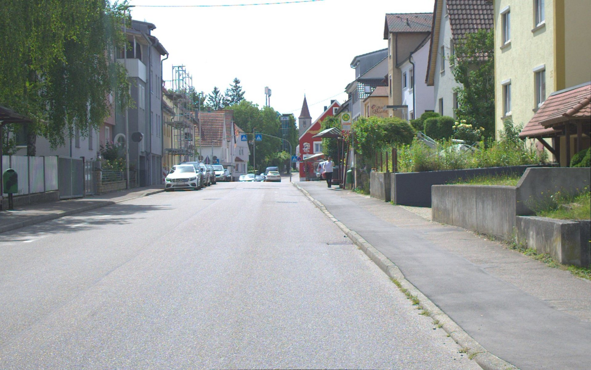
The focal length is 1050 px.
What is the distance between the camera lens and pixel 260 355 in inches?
319

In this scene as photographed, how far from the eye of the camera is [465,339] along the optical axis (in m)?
8.74

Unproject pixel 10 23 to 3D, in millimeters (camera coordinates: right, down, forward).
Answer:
(-7405, -4080, 27603)

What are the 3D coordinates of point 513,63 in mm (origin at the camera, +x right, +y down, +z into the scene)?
(8747, -4619, 41918)

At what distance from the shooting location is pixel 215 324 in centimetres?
965

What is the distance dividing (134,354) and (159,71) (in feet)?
203

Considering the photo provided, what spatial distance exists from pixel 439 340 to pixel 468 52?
130ft

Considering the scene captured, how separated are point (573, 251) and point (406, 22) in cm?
5980

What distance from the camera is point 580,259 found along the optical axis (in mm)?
13527

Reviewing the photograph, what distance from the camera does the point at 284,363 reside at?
7.81m

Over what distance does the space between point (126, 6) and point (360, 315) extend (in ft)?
98.8

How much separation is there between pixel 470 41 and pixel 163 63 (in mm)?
30054

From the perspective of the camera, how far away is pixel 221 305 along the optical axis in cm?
1087

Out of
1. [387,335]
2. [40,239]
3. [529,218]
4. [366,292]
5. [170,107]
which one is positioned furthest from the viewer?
[170,107]

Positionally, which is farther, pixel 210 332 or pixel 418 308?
pixel 418 308

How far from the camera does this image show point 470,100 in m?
49.0

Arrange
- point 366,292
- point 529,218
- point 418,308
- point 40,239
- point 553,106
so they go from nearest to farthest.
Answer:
point 418,308
point 366,292
point 529,218
point 40,239
point 553,106

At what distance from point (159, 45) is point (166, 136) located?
748cm

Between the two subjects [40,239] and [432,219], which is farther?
[432,219]

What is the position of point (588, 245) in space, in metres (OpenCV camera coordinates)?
(3.80, 0.82, 13.56)

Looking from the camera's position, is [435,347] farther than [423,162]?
No

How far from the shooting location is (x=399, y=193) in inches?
1351

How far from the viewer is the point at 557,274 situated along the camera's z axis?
12735mm
